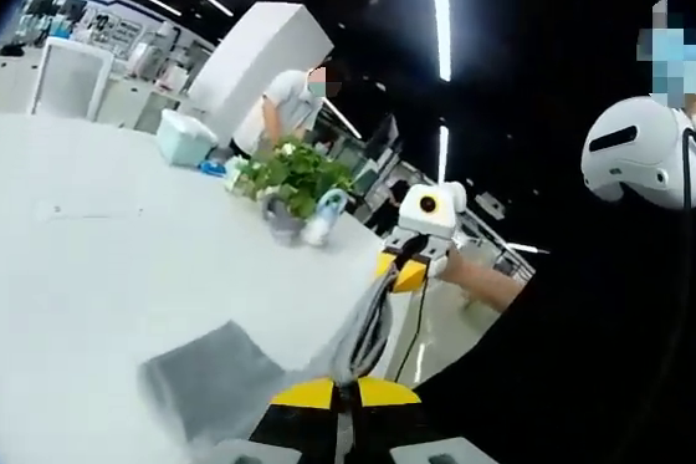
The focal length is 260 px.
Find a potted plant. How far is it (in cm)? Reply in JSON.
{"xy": [290, 178], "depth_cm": 79.6}
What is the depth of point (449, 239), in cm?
33.6
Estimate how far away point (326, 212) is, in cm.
86.0
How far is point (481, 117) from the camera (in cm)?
284.2
